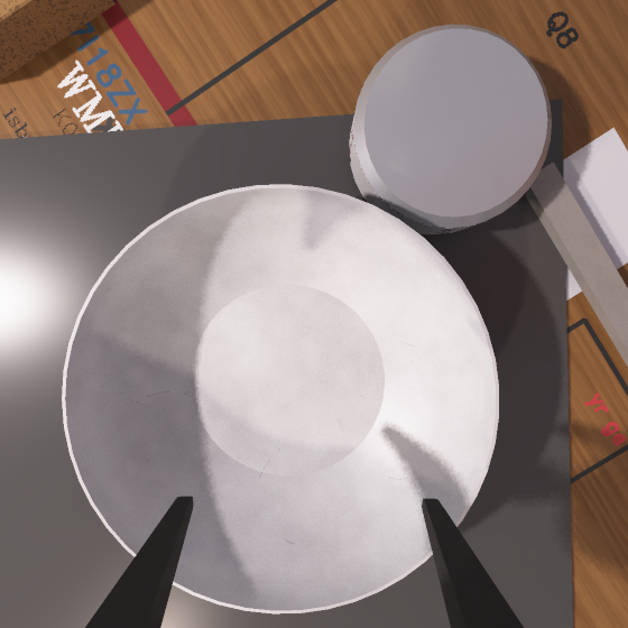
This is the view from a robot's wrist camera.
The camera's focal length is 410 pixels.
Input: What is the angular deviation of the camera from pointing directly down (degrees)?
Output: about 4°
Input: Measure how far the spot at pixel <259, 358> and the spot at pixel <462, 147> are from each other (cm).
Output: about 13.6 centimetres
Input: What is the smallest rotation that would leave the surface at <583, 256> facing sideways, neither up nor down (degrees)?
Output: about 90°
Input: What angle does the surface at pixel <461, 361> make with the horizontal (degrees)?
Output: about 55°
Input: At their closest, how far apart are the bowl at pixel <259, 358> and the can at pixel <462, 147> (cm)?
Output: about 0.9 centimetres
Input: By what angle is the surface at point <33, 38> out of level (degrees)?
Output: about 90°
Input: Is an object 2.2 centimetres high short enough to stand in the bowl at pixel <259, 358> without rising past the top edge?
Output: yes
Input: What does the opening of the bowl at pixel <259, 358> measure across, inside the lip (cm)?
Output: about 17.8 centimetres
